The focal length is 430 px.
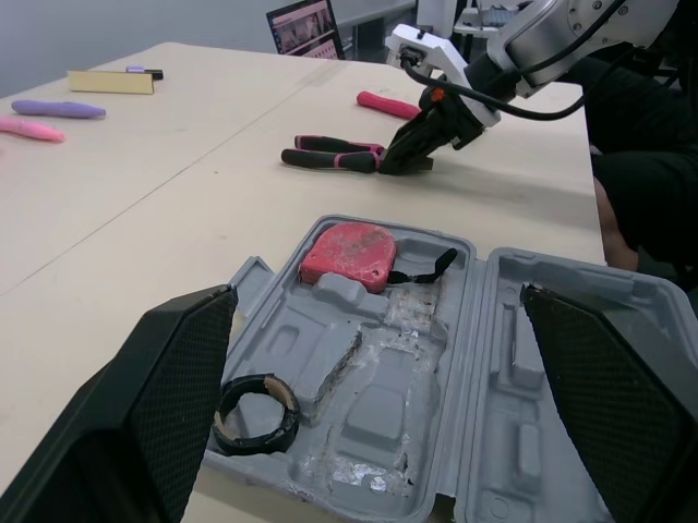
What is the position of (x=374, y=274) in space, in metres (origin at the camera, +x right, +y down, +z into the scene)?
(0.019, 0.007, 0.281)

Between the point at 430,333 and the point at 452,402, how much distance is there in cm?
5.1

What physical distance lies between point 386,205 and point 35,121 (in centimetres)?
48.1

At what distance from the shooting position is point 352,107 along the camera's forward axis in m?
0.58

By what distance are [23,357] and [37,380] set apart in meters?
0.02

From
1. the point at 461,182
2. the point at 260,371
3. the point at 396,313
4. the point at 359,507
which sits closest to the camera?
the point at 359,507

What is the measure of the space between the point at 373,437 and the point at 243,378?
72mm

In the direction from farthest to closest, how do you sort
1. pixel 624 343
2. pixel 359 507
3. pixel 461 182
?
1. pixel 461 182
2. pixel 359 507
3. pixel 624 343

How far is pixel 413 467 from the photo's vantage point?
0.19 meters

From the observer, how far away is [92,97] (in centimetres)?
61.3

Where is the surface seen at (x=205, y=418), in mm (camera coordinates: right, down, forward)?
(-27, 30, 82)

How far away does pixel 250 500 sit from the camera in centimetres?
18.6

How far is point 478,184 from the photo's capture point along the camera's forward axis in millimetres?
409

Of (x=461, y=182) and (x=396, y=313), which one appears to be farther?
(x=461, y=182)

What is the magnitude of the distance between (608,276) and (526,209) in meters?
0.12

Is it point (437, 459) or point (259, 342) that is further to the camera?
point (259, 342)

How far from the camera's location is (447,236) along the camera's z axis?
0.31m

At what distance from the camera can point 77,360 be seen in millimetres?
248

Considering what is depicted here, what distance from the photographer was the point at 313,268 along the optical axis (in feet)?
0.94

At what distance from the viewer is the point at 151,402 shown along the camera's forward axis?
0.06 meters

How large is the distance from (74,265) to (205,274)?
0.10 meters

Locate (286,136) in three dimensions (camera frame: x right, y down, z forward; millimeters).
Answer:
(-69, -148, 500)

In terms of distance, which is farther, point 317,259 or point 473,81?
point 473,81
